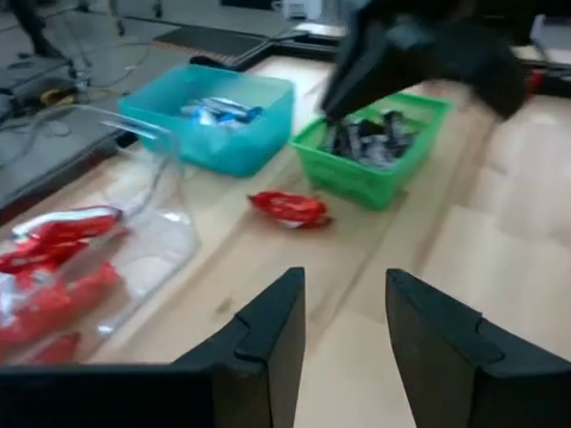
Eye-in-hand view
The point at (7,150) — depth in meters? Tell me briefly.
Roughly 2.388 m from the viewpoint.
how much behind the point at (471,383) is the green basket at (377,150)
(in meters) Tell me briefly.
by 0.302 m
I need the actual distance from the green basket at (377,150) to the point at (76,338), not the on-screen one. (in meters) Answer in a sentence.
That's roughly 0.292 m.
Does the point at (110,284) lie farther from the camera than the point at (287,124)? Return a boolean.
false
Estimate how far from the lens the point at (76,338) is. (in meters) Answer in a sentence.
The point at (76,338) sits about 0.291 m away.
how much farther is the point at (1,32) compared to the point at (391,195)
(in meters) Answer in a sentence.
Depth difference is 3.549 m.
